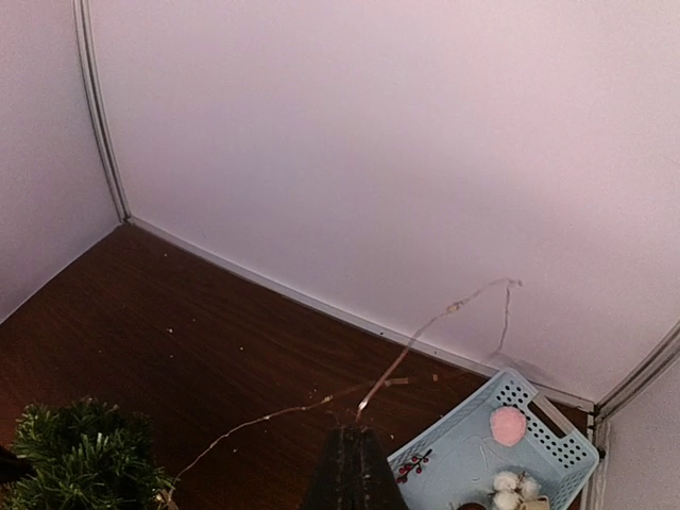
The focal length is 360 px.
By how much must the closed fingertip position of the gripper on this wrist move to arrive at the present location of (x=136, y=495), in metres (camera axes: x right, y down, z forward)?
(-0.172, 0.143, 0.120)

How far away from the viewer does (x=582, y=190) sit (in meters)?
0.364

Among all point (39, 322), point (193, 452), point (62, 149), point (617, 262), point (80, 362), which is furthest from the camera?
point (62, 149)

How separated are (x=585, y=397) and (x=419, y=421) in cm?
34.0

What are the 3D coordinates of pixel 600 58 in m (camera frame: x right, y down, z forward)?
(0.270, -0.204, 0.276)

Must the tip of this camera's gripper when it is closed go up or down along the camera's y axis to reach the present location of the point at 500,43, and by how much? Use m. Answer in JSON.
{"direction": "up", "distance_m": 0.280}

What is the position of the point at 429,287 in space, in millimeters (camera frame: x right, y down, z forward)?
(131, 54, 551)

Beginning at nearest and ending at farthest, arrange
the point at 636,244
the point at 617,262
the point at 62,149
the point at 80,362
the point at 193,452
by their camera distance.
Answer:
the point at 636,244 < the point at 617,262 < the point at 193,452 < the point at 80,362 < the point at 62,149

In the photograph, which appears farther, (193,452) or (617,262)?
(193,452)

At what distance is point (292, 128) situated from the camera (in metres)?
0.496

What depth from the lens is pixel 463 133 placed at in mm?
397

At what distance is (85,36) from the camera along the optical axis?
538mm

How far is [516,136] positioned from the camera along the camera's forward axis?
370 millimetres

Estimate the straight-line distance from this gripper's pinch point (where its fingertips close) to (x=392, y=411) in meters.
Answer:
0.462

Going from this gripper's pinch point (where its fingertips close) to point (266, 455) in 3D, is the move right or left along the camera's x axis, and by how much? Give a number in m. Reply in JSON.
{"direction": "left", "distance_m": 0.112}

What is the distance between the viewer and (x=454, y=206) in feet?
1.501

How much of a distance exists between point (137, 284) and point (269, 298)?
0.929 feet

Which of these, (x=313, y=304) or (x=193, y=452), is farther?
(x=313, y=304)

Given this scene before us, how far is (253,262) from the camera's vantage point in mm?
709

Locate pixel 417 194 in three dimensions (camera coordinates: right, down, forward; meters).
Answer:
(0.096, -0.077, 0.472)

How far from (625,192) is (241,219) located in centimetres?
61.4

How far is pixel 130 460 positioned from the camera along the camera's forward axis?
22.1 cm

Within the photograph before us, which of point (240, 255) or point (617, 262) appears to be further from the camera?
point (240, 255)

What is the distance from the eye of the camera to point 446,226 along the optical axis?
479 millimetres

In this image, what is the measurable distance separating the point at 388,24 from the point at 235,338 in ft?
1.725

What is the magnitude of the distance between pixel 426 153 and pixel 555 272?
24.0cm

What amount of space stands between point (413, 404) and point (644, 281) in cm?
38.9
